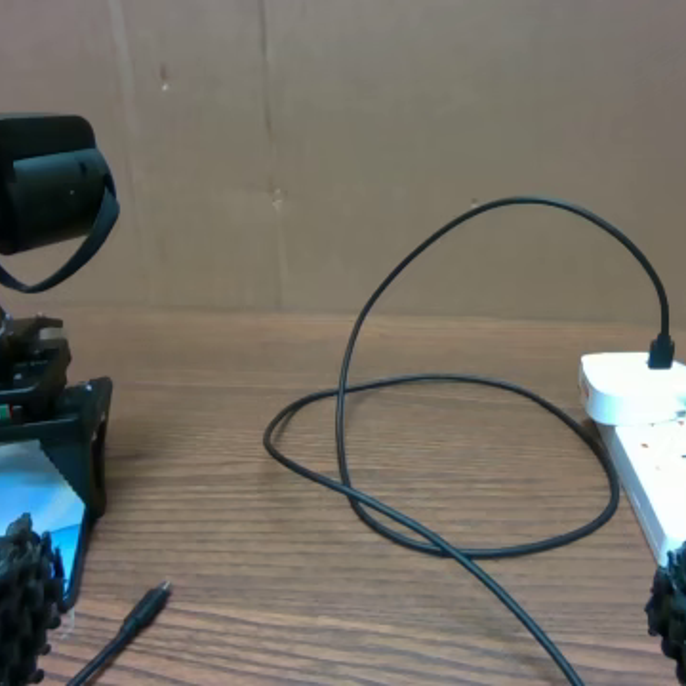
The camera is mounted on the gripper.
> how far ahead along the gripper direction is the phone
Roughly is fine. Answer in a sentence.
For the fingertips to be even with the phone, the arm must advance 8 inches.
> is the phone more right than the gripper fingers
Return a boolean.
False
